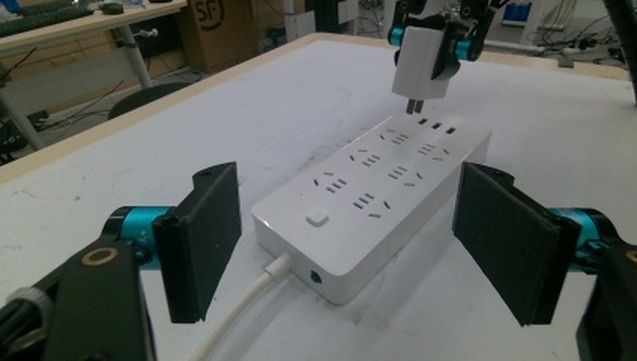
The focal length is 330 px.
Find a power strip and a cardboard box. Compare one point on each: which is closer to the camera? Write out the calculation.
Power strip: pixel (343, 215), depth: about 21.7 cm
Cardboard box: pixel (215, 21), depth: about 237.0 cm
Compare the depths: 21.7 < 237.0
Closer to the camera: power strip
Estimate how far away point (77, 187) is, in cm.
31.2
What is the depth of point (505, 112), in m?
0.38
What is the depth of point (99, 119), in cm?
194.5
